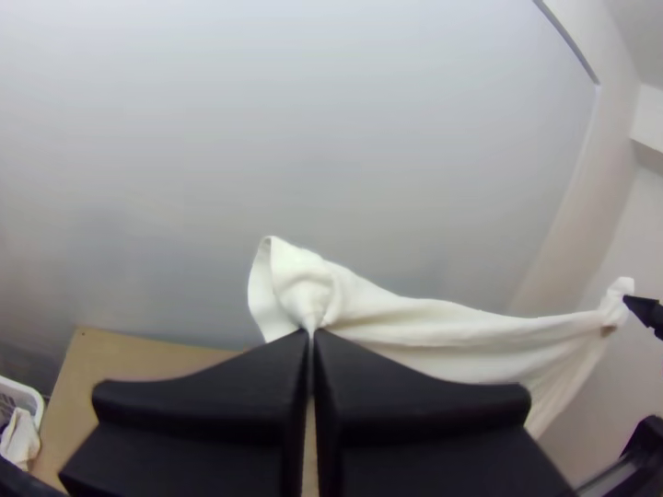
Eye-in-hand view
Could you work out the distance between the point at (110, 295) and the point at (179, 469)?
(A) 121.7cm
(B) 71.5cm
(B) 71.5cm
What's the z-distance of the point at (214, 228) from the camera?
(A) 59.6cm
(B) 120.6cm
(A) 59.6cm
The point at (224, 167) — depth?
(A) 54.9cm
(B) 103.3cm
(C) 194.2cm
(A) 54.9cm
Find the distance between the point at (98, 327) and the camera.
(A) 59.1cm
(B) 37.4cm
(A) 59.1cm
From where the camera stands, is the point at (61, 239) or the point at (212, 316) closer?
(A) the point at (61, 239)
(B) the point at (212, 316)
(A) the point at (61, 239)
